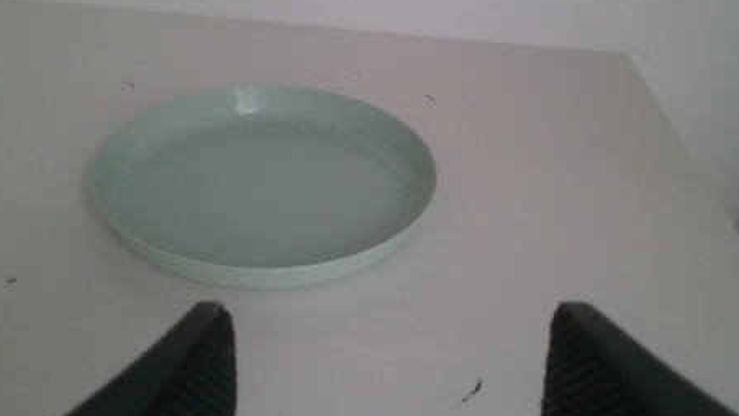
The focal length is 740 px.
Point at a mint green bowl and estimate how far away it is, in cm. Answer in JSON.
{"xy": [264, 184], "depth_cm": 41.7}
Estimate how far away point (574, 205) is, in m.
0.418
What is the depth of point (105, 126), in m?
0.465
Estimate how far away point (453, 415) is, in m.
0.285
